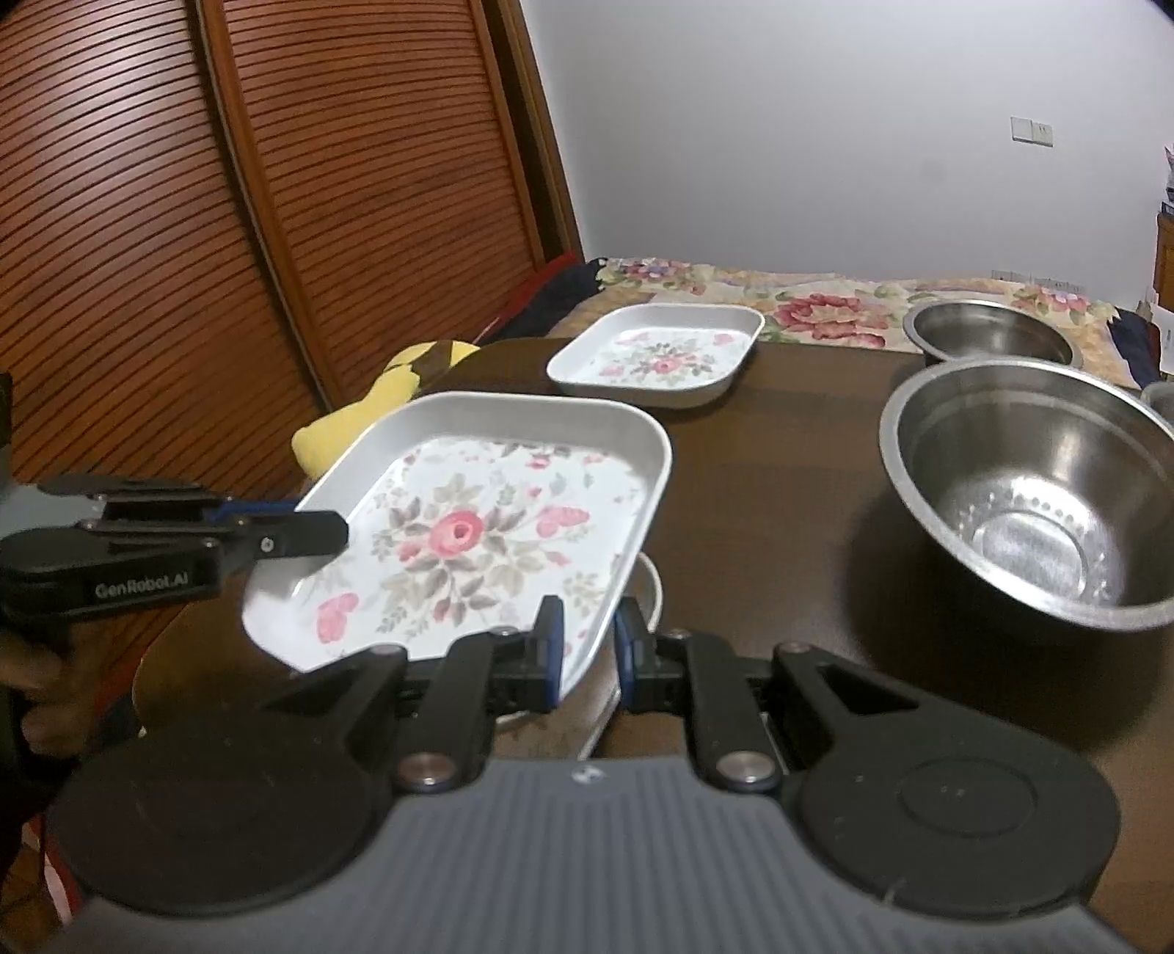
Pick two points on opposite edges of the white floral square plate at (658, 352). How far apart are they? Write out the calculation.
Actual size ≈ 14.7 cm
Opposite edges: (559, 351), (745, 357)
Apparent size = √((745 - 559)² + (357 - 351)²) = 186 px
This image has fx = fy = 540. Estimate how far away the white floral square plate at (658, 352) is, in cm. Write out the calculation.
Depth = focal length · actual size / apparent size = 540 · 14.7 / 186 = 42.7 cm
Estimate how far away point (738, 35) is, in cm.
145.0
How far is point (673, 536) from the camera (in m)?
0.26
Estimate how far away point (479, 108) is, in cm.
105.4
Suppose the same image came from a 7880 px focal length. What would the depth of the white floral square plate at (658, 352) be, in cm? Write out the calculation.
Depth = focal length · actual size / apparent size = 7880 · 14.7 / 186 = 622.8 cm
